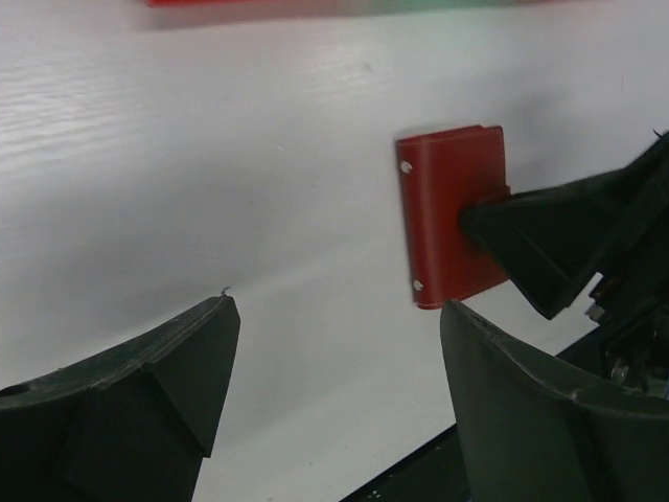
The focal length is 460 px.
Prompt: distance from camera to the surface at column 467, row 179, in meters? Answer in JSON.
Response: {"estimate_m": 0.274}

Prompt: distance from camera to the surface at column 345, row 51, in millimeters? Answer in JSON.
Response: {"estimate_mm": 239}

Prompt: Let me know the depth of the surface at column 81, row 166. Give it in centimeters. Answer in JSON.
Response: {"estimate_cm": 18.6}

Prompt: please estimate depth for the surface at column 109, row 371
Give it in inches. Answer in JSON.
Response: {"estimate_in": 3.4}

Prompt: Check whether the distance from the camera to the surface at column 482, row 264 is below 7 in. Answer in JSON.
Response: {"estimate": false}

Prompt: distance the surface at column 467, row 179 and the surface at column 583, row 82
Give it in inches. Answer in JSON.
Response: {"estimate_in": 6.4}

